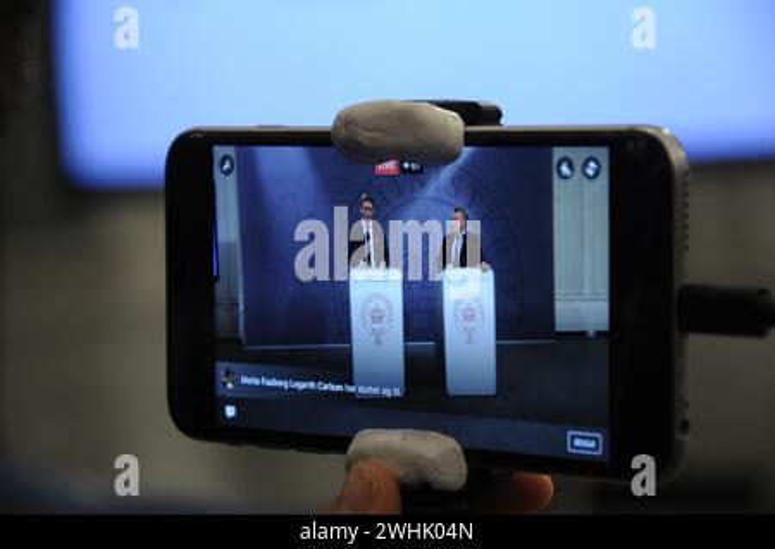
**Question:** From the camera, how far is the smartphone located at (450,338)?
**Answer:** 43.2cm

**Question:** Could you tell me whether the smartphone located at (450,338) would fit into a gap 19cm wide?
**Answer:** Yes

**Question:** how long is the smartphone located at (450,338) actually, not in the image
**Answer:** 13.6cm

